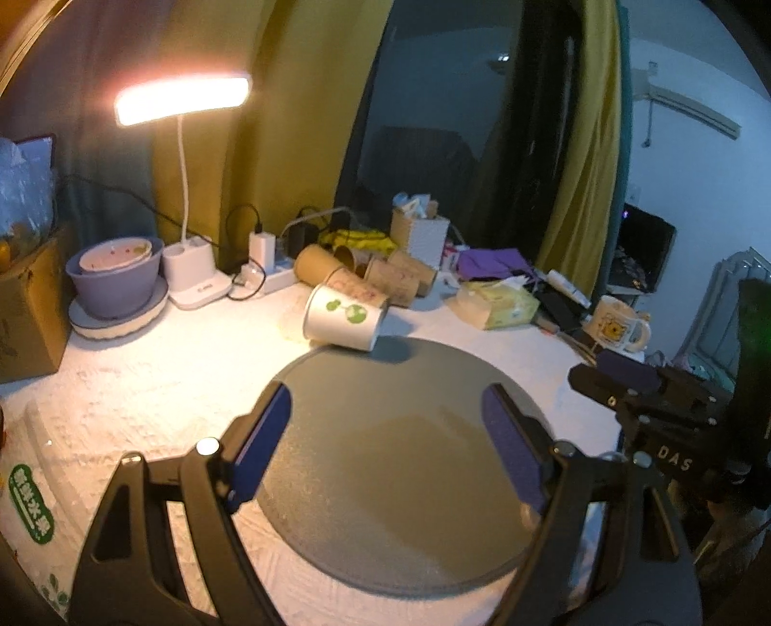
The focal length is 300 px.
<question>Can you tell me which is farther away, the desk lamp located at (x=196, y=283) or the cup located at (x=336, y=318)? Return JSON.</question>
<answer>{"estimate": "desk lamp"}</answer>
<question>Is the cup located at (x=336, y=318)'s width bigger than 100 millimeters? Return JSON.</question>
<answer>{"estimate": false}</answer>
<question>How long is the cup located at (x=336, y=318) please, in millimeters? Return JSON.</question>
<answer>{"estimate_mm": 89}</answer>
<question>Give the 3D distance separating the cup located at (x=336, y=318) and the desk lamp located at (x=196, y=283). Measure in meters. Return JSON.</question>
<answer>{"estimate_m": 0.263}</answer>
